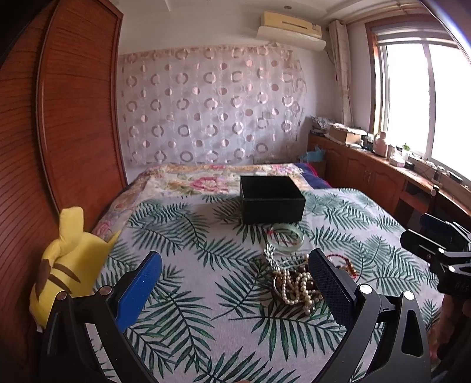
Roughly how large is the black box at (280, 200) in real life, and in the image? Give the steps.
Physical span ≈ 12.6 cm
Opposite edges: (241, 200), (305, 200)
Span in pixels = 305 - 241 = 64 px
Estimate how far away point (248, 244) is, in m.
0.314
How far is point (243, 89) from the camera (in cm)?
182.9
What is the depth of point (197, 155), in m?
2.141
